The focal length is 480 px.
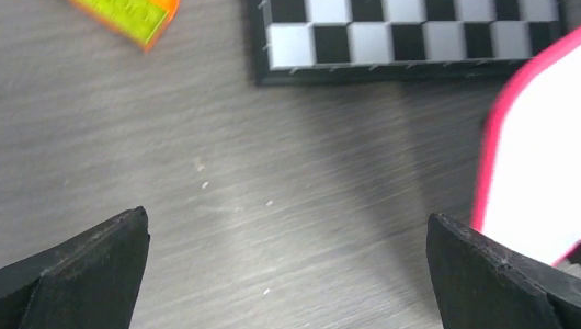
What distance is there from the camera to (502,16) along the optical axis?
0.442 m

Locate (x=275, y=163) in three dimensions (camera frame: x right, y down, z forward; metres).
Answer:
(-0.013, 0.000, 0.403)

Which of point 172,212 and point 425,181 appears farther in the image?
point 425,181

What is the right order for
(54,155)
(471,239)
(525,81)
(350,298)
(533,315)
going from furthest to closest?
(350,298), (54,155), (525,81), (471,239), (533,315)

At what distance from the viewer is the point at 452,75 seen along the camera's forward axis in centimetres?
42.7

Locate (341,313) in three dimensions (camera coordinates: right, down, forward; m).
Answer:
(0.044, 0.129, 0.409)

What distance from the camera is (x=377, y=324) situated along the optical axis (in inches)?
16.40

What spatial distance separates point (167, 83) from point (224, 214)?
0.381ft

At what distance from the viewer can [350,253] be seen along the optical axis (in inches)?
16.30

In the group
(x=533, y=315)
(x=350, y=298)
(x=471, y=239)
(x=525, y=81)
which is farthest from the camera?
(x=350, y=298)

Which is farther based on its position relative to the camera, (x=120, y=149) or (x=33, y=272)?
(x=120, y=149)

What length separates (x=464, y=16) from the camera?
43.2 centimetres

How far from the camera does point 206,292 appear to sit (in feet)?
1.261

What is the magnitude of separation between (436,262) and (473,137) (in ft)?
1.123

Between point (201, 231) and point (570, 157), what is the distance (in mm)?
268

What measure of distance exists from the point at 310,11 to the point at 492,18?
0.177 metres

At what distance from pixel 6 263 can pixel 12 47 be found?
164mm

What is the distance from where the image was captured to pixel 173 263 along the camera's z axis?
379 mm

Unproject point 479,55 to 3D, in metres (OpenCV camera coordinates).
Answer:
(0.174, -0.101, 0.434)

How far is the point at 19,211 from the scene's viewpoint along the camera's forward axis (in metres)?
0.356

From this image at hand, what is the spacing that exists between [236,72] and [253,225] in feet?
0.423

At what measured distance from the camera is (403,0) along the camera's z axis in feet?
1.375

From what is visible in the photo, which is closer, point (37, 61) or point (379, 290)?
point (37, 61)
